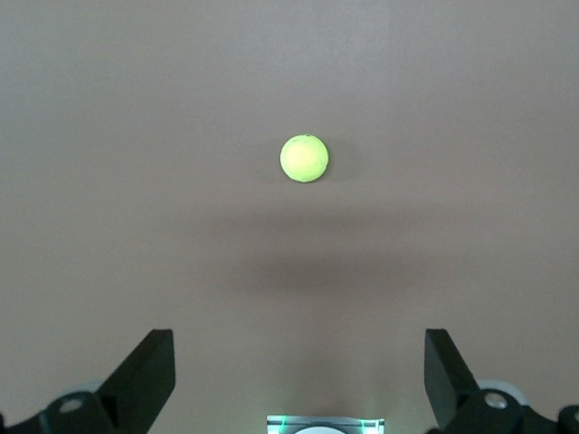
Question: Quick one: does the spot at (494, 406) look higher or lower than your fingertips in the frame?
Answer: lower

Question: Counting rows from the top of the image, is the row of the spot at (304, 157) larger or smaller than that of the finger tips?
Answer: smaller

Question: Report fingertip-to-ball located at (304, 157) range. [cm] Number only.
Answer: 41.4

